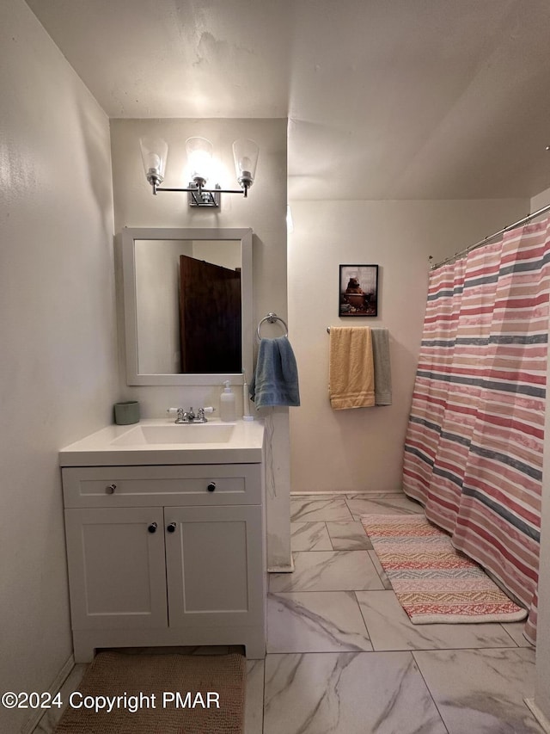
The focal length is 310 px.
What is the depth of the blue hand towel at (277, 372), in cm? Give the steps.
Endpoints: (274, 338), (274, 407)
Physical size ~ 34.6 cm
Size in the image = 407 - 338 = 69 px
Depth = focal length * physical size / size in the image = 310 * 34.6 / 69 = 155.4 cm
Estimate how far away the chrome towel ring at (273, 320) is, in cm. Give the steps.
Endpoints: (256, 328), (288, 328)
Physical size ~ 16.1 cm
Size in the image = 288 - 256 = 32 px
Depth = focal length * physical size / size in the image = 310 * 16.1 / 32 = 156.0 cm
